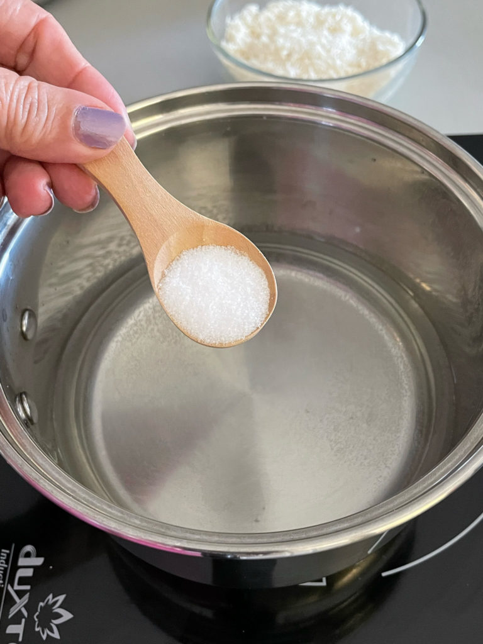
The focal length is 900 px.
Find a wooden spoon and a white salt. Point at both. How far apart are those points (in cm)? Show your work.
Wooden spoon: at (166, 221), depth: about 24.1 cm
White salt: at (214, 294), depth: about 24.6 cm
Gap in the image plane: about 2.3 cm
Depth gap = 24.6 - 24.1 = 0.5 cm
Total distance = sqrt(gap in the image plane^2 + depth gap^2) = sqrt(2.3^2 + 0.5^2) = 2.4 cm
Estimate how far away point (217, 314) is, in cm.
24.6
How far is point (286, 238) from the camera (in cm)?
31.2
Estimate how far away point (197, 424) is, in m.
0.27
